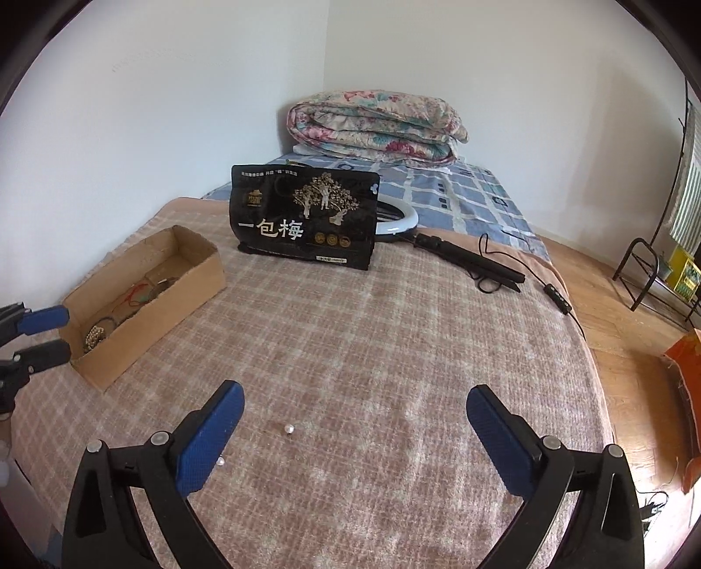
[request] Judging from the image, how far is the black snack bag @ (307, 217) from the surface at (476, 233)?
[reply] roughly 41.0 cm
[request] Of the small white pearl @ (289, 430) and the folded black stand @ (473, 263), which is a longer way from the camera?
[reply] the folded black stand
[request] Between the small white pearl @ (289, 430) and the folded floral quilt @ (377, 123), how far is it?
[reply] roughly 109.6 cm
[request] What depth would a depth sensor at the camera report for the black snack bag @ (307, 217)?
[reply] roughly 38.5 cm
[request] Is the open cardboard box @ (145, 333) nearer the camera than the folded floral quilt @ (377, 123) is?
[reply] yes
